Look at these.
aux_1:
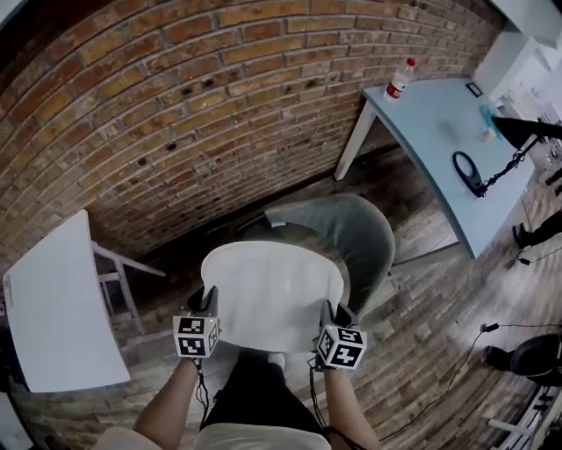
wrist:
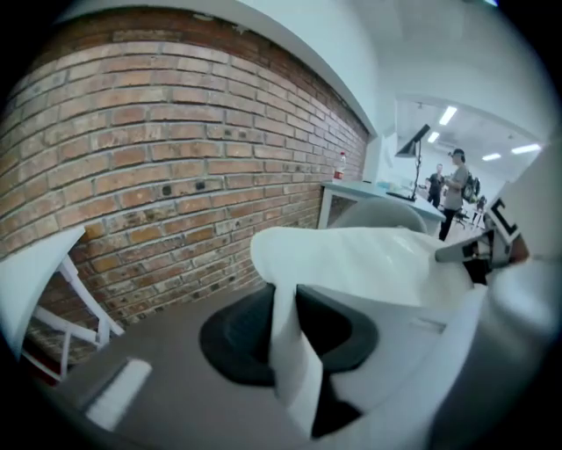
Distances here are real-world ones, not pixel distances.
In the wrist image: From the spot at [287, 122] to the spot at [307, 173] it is 32.0 centimetres.
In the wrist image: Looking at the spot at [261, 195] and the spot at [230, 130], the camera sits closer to the spot at [230, 130].
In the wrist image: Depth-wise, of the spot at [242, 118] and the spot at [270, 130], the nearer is the spot at [242, 118].
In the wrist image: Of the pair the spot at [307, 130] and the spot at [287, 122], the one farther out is the spot at [307, 130].
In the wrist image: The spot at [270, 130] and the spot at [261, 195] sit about 29.1 centimetres from each other.
